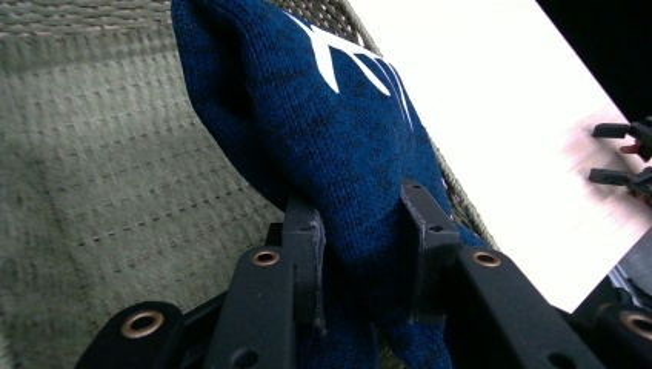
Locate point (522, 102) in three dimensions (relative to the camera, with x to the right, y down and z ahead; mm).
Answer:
(295, -124, 500)

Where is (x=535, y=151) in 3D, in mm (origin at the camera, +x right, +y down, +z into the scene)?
(297, -47, 470)

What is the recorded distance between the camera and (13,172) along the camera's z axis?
0.206m

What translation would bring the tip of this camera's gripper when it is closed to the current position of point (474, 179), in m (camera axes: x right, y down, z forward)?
(0.173, -0.014, 0.297)

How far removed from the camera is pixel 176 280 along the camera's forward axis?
0.259 metres

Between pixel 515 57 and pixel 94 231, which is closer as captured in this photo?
pixel 94 231

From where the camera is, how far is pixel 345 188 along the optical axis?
0.281 feet

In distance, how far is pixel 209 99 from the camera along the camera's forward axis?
9.2 cm

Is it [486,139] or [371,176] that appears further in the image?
[486,139]

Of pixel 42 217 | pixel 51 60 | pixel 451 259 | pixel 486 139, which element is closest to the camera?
pixel 451 259

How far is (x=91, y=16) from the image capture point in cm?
29.6

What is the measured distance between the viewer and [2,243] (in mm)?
160

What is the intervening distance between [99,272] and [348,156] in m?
0.244

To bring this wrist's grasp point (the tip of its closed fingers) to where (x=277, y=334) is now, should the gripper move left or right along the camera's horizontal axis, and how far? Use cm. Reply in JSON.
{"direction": "left", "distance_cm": 1.7}

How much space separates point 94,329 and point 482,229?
0.916ft

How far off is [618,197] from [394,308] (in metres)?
0.583

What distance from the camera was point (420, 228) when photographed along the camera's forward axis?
0.075 metres

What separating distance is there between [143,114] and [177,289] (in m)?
0.158

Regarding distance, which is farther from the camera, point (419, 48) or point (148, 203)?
point (419, 48)

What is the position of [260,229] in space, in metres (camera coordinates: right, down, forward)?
(-0.058, 0.040, 0.294)

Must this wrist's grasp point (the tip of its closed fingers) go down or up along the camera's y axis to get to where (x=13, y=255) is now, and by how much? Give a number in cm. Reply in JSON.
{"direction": "down", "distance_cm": 2.8}

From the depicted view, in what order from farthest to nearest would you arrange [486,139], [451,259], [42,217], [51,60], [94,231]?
[486,139] → [51,60] → [94,231] → [42,217] → [451,259]

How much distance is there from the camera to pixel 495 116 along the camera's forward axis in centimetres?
46.7

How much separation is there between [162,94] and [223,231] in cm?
14.3

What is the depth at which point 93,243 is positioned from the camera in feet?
0.818

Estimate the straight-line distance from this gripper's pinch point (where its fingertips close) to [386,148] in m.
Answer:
0.026

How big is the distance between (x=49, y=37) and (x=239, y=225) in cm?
23.6
